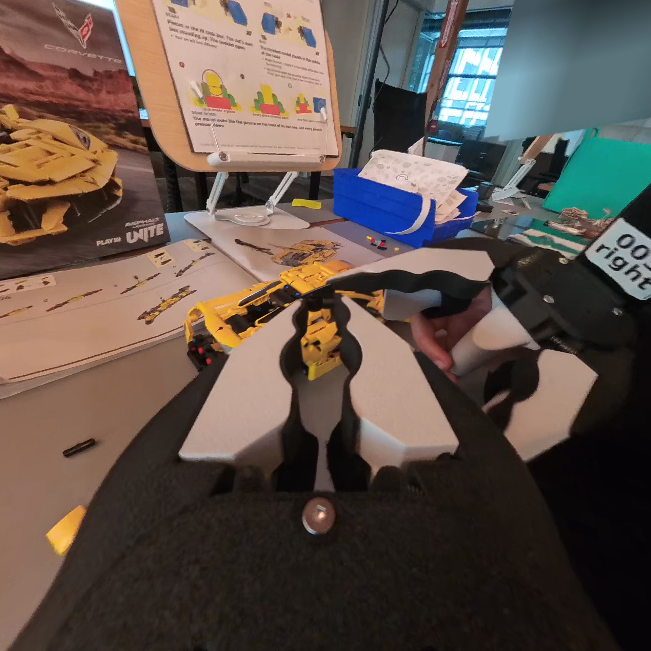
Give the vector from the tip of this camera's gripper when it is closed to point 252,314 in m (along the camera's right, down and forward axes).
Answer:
(-0.070, 0.004, 0.109)

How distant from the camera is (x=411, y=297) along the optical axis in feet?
0.58

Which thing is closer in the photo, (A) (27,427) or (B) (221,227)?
(A) (27,427)

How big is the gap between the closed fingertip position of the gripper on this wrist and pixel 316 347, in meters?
0.10

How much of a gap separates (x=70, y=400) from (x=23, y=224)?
246mm

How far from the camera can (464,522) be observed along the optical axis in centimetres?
4.9

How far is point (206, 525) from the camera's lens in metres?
0.05

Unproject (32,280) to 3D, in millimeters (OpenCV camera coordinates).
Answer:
(-344, -52, 321)

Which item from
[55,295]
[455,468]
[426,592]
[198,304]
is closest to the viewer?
[426,592]

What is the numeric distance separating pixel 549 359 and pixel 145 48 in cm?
52.6

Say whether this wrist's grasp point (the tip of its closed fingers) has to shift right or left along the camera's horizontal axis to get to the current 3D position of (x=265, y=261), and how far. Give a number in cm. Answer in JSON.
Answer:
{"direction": "left", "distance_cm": 9.1}

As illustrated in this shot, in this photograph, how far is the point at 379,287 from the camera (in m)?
0.16

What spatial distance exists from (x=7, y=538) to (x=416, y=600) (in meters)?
0.23

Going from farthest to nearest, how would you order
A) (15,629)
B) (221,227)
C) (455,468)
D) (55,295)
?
(221,227), (55,295), (15,629), (455,468)

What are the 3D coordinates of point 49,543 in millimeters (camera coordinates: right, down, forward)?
(-151, 119, 149)

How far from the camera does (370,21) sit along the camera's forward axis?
4003 millimetres

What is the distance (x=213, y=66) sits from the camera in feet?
1.26

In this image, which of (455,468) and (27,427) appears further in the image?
(27,427)

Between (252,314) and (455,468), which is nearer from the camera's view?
(455,468)

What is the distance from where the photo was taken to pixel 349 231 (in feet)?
2.06

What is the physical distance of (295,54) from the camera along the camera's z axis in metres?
0.46

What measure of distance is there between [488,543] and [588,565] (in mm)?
190

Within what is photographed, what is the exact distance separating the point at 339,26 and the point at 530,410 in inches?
218.16

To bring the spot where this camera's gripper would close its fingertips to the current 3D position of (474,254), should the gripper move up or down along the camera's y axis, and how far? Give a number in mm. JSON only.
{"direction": "up", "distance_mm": 29}

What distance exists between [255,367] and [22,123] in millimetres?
417

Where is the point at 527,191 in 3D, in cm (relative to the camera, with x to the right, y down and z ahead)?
(193.3, -127.9, 261.1)

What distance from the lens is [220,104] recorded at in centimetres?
39.6
